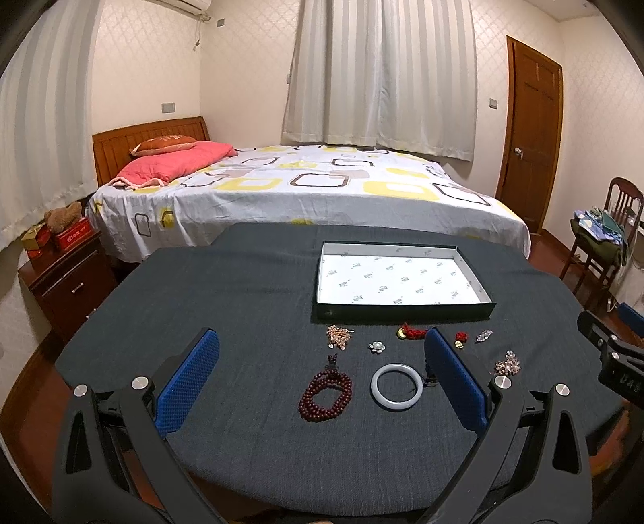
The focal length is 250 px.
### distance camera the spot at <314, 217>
779 mm.

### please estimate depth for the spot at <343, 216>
766 mm.

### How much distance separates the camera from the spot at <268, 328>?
377 mm.

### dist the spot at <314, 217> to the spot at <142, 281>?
536 mm.

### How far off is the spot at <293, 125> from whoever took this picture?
1888 mm.

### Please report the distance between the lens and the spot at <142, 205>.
849 mm.

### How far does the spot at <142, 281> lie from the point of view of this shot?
462 mm.

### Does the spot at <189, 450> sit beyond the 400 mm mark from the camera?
No.

